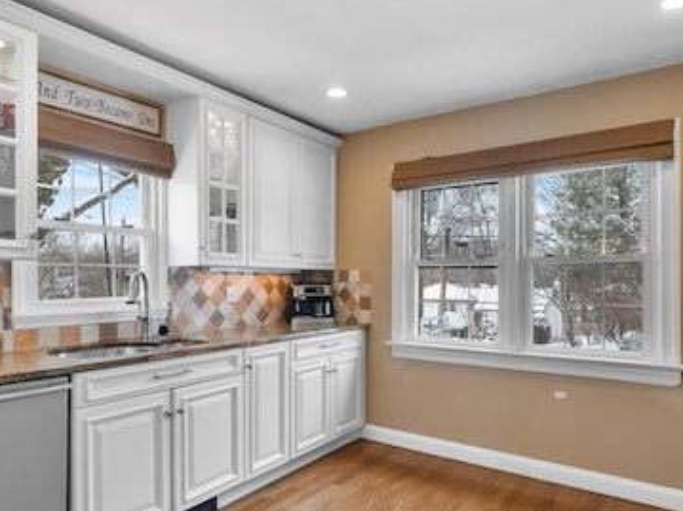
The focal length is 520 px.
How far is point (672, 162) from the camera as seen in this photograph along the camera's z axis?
2.87m

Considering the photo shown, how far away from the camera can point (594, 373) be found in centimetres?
302

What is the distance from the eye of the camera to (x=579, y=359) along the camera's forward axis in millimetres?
3056

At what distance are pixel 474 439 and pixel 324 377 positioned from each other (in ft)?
3.65

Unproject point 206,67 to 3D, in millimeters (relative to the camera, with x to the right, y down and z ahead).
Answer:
(-767, -1065, 3004)

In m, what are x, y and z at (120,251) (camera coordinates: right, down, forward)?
(-1.30, -0.01, 3.07)

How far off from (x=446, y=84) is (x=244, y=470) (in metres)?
2.59

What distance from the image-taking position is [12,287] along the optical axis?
248 centimetres

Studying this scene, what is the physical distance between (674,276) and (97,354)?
3.08 m

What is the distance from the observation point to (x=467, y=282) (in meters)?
3.67

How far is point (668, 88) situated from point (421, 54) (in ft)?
4.62

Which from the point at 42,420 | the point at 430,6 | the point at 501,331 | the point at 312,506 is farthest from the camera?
the point at 501,331

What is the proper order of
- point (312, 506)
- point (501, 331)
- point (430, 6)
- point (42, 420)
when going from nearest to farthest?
point (42, 420) → point (430, 6) → point (312, 506) → point (501, 331)

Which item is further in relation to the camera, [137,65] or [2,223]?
[137,65]

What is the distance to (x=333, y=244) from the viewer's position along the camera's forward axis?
4227 millimetres

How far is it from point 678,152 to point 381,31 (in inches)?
69.4

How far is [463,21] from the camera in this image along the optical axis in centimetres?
248

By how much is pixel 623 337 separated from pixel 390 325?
156cm

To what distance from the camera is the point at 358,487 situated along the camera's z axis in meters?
3.07

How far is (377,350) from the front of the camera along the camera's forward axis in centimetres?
397

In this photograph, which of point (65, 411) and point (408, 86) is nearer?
point (65, 411)

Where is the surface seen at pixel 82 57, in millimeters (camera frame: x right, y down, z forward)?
(-1278, -972, 2618)
